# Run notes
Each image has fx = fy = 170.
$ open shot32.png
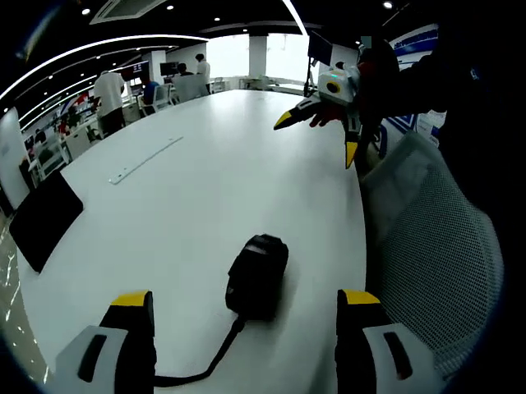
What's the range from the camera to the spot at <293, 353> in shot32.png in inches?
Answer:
5.7
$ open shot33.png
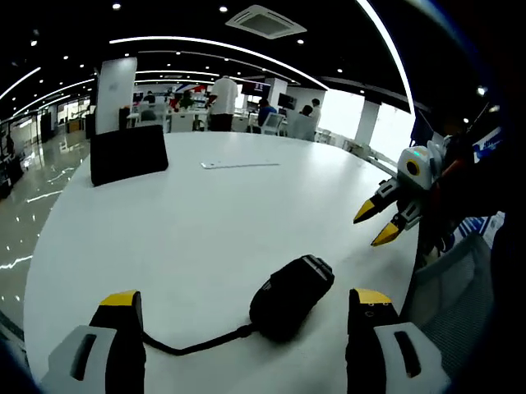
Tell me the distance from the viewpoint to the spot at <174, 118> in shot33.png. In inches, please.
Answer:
101.2
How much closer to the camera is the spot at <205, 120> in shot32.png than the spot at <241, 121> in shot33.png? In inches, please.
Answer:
105.2
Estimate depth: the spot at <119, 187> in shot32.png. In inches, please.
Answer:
14.1
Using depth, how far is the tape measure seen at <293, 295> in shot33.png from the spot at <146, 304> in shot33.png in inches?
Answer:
6.4
